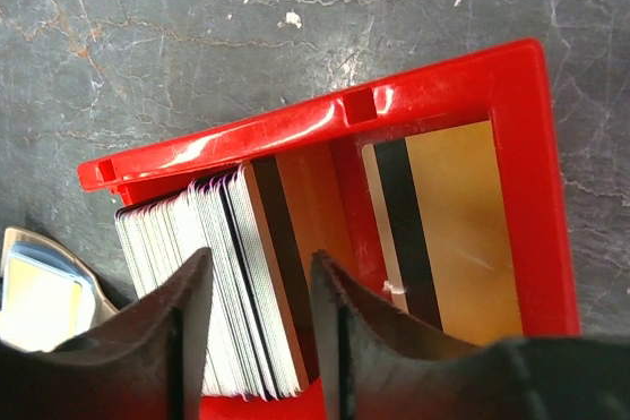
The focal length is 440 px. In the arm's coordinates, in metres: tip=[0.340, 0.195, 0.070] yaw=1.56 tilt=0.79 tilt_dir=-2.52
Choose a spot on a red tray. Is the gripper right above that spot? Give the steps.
Red tray: pixel (498, 84)
Where the gripper would land: (268, 252)
Gap right in the image ≈ 0.066 m
Gap up in the image ≈ 0.057 m
Image right, in the arm's axes = (cos(yaw), sin(yaw)) = (cos(1.56), sin(1.56)) = (0.011, 1.000)
Image up, in the arm's axes = (-sin(yaw), cos(yaw)) = (-1.000, 0.011)
Move = gap right · image right + gap up · image up = 0.066 · (0.011, 1.000) + 0.057 · (-1.000, 0.011) = (-0.056, 0.067) m
New position = tip + move = (0.340, 0.195) + (-0.056, 0.067) = (0.284, 0.262) m
Distance to move = √((-0.056)² + 0.067²) = 0.087 m
Lined up (within 0.02 m)? 0.087 ≥ 0.02, so no
